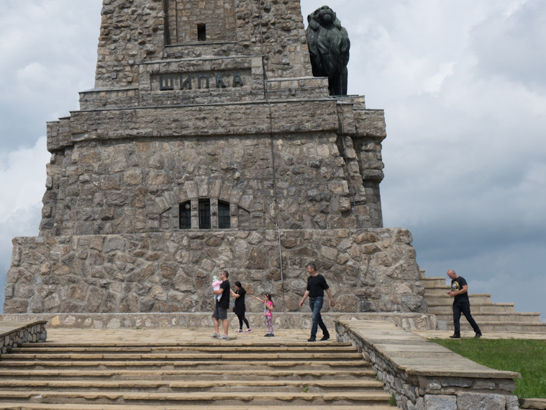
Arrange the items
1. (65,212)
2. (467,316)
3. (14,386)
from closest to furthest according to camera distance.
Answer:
(14,386), (467,316), (65,212)

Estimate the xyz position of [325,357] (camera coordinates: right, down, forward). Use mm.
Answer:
(656, 2111, 10792)

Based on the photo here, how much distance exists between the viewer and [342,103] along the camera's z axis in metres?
19.1

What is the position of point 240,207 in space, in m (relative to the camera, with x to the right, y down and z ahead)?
(-0.83, 0.04, 17.34)

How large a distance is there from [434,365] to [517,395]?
87cm

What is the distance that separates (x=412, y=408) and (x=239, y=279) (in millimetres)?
8026

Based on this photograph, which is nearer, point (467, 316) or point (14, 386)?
point (14, 386)

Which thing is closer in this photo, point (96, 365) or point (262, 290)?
point (96, 365)

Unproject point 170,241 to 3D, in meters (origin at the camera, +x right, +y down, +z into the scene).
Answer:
(-2.33, 0.82, 15.96)

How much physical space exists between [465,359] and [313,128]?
9949 mm

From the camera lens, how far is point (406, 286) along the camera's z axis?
1588 centimetres

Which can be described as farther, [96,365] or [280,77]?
[280,77]

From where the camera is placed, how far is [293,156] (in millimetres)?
17798

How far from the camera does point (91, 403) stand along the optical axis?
867 centimetres

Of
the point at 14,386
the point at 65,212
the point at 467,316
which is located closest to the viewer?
the point at 14,386

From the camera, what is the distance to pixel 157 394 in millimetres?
8947

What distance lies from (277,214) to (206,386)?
841 cm

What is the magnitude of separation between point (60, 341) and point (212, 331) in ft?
10.7

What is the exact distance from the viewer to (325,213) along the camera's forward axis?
17.6 m

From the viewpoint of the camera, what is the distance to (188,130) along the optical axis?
1751cm

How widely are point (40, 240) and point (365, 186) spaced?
880 cm

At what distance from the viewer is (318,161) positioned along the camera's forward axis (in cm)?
1780

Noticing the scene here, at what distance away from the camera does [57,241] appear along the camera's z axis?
15.9 meters
